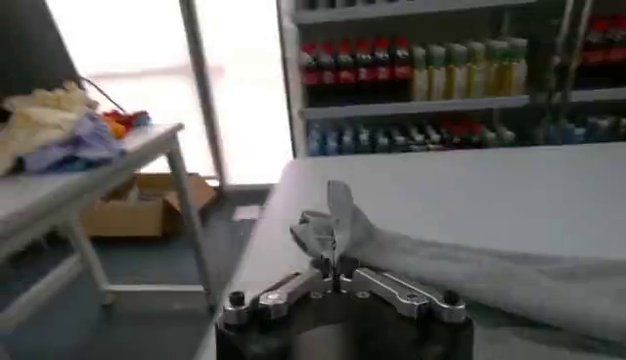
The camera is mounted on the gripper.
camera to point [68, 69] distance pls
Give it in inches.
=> 39.4
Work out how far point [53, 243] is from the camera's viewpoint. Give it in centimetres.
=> 186.6
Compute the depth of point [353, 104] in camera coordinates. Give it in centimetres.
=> 128.1
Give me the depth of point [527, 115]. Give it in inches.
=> 49.4
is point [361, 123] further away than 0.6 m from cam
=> Yes.
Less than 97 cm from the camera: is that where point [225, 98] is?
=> No.
